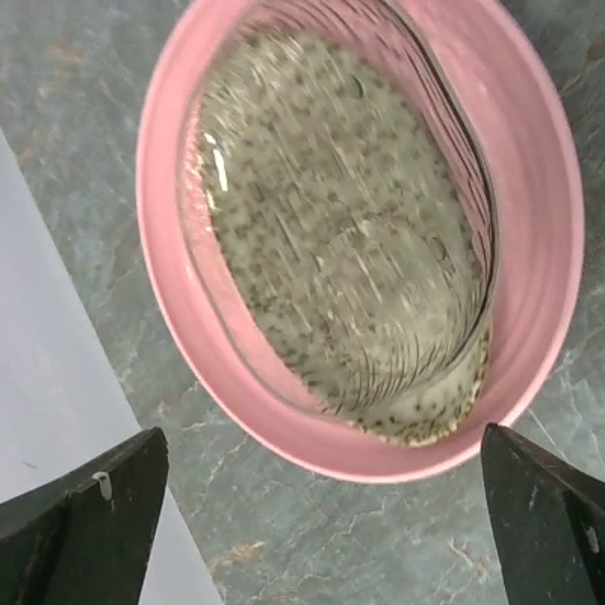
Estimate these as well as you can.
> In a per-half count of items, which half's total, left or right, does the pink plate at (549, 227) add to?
right
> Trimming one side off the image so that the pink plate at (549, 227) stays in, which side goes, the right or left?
left
